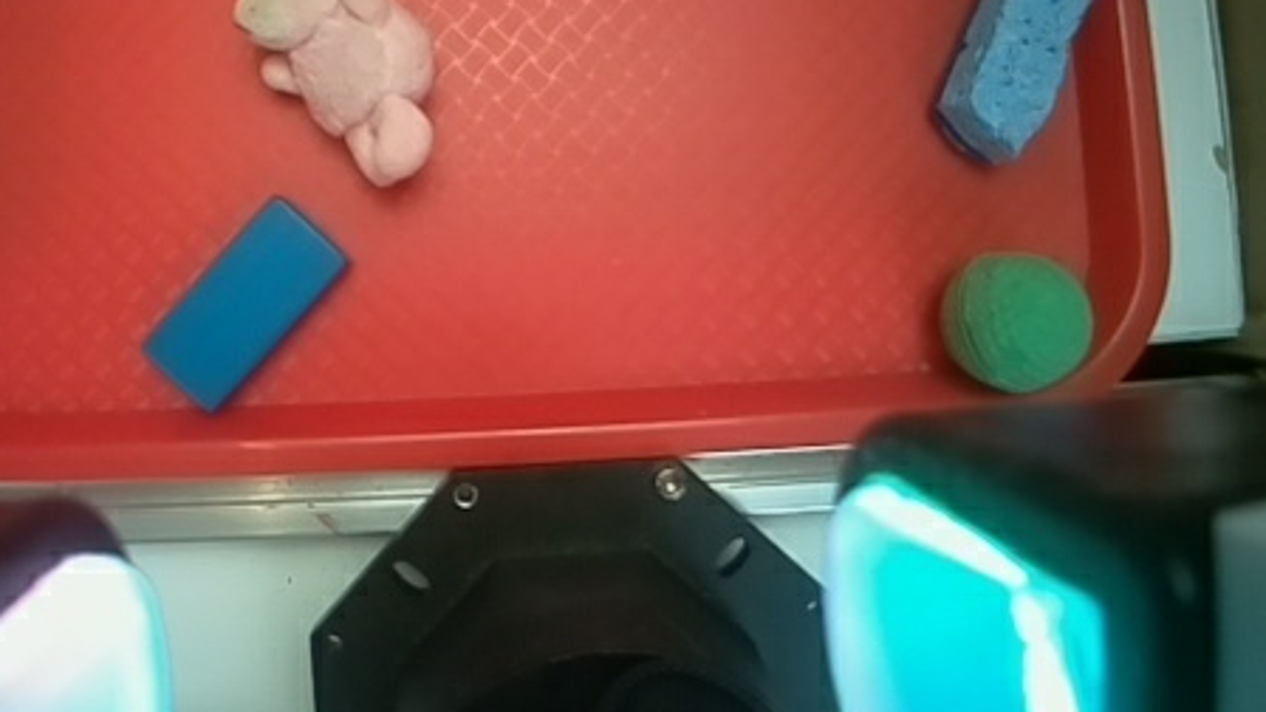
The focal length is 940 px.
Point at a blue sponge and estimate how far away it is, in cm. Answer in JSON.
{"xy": [1018, 40], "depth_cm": 28.9}
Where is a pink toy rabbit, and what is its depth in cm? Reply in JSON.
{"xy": [332, 29], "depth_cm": 27.1}
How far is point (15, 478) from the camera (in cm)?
27.6
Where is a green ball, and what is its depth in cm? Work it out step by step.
Location: (1018, 320)
Edge pixels: (945, 323), (1095, 323)
Apparent size = 1095 - 945 = 150 px
Physical size ≈ 4.3 cm
Depth = focal length * physical size / apparent size = 940 * 4.3 / 150 = 26.9 cm
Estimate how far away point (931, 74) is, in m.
0.302
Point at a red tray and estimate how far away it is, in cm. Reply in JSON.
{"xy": [719, 354], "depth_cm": 29.5}
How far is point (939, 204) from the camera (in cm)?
29.9
